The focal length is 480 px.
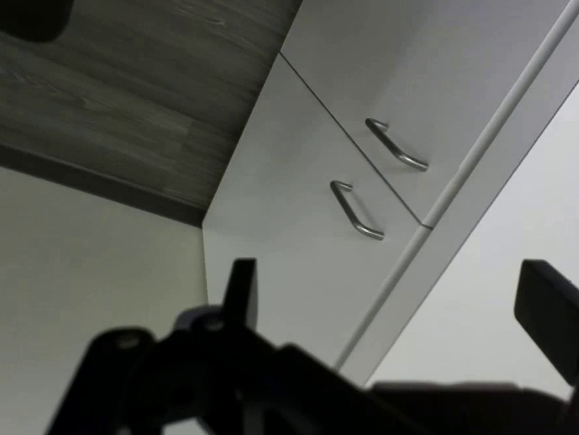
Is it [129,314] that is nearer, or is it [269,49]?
[129,314]

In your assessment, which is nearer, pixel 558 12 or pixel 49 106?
pixel 558 12

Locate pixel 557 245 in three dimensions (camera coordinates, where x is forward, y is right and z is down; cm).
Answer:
(39.8, 22.3, 2.3)

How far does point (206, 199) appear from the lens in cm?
139.9

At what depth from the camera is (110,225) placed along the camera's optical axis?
3.783 feet

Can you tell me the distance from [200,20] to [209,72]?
124mm

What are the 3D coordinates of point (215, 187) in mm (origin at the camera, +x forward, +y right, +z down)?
(1385, -212, -85)

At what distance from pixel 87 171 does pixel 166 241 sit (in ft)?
1.022

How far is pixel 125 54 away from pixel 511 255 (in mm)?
1039

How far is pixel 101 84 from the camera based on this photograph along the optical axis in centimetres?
118.3

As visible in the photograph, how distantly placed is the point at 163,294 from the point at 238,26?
0.651m

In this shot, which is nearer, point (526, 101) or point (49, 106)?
point (526, 101)

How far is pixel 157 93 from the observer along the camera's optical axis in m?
1.218

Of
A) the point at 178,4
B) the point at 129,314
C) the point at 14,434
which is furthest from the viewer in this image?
the point at 178,4

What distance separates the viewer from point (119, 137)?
1263mm

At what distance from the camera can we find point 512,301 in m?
0.422

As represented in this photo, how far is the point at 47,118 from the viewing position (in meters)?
1.205

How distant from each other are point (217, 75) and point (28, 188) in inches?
20.54

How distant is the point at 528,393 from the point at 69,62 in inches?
49.47

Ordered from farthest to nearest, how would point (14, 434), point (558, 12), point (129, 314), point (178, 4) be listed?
point (178, 4), point (129, 314), point (14, 434), point (558, 12)

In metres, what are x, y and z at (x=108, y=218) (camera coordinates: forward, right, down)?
(1.168, -0.437, 0.003)

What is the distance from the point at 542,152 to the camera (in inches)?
13.84

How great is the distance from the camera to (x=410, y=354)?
1.431 feet
